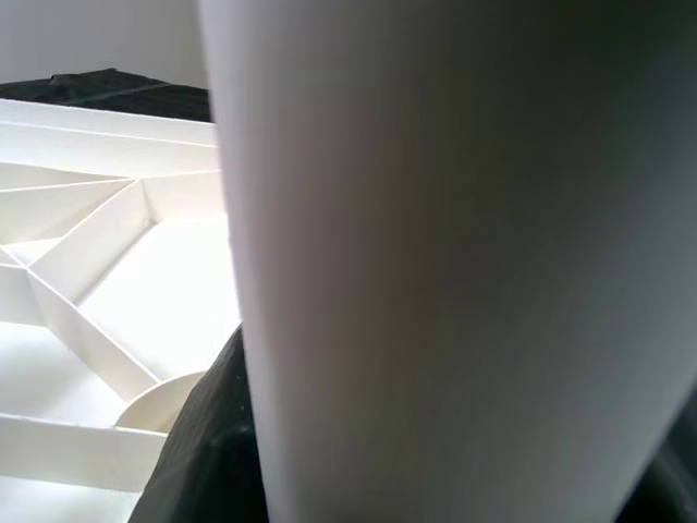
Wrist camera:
far object the point at x=221, y=387 vs the point at x=559, y=147:
The point at x=221, y=387.
distance camera to the point at x=471, y=222:
46 mm.
the point at x=64, y=400 camera distance:
201 mm.
greater camera distance (the point at x=108, y=268, the point at x=89, y=324):
The point at x=108, y=268.
the point at x=288, y=397 depth estimate:
61 mm.
